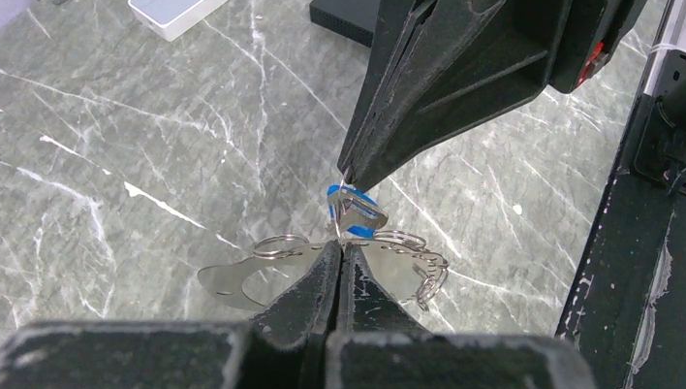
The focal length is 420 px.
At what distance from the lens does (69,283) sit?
38.6 cm

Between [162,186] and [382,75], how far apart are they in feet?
1.163

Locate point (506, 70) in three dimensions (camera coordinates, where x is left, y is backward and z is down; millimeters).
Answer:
(-53, -134, -41)

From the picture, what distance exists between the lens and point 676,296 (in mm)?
368

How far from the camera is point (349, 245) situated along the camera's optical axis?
13.8 centimetres

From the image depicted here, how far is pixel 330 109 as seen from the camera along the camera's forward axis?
0.467 meters

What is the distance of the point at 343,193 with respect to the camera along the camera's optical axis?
157 millimetres

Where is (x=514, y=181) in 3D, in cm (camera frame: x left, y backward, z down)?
(-17.9, -42.7, -1.3)

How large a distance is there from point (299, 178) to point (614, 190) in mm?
327

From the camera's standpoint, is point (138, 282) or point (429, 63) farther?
point (138, 282)

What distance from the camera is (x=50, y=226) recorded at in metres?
0.411

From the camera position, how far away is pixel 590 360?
0.349 meters

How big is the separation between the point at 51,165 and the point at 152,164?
0.102m

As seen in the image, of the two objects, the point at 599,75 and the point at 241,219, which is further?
the point at 599,75

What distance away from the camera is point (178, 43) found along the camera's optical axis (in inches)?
20.12

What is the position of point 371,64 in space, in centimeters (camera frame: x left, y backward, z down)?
(-0.9, -13.4, -4.2)

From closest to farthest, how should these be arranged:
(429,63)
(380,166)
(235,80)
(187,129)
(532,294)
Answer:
(429,63)
(380,166)
(532,294)
(187,129)
(235,80)

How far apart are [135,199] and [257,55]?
21.4 centimetres

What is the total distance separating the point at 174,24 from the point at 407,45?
0.464 m

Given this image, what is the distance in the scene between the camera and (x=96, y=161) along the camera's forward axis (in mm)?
441

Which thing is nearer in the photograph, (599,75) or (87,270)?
(87,270)

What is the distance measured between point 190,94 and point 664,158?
51.9cm

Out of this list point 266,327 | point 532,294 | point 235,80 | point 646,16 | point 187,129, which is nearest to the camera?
point 266,327
